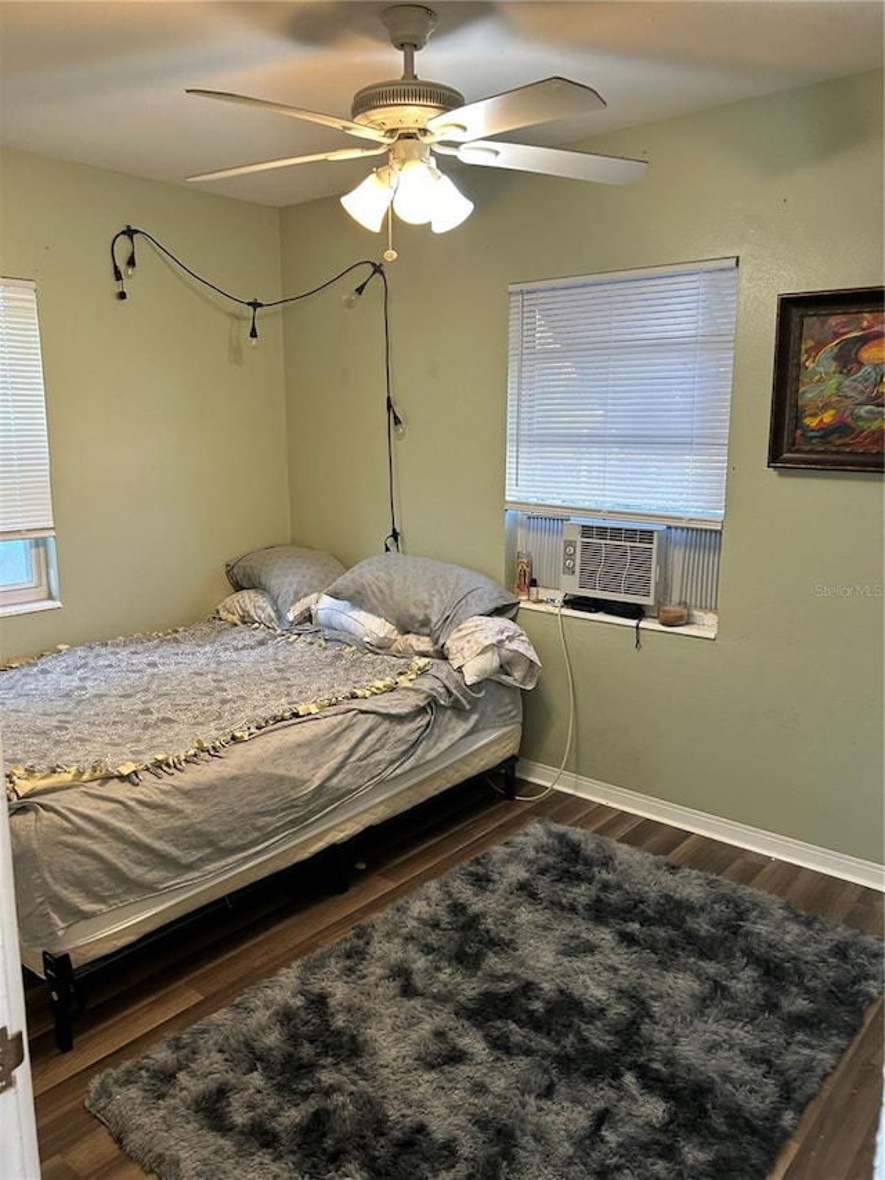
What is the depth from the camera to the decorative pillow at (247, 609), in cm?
402.3
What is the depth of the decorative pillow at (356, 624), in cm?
364.5
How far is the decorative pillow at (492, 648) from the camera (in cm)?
333.8
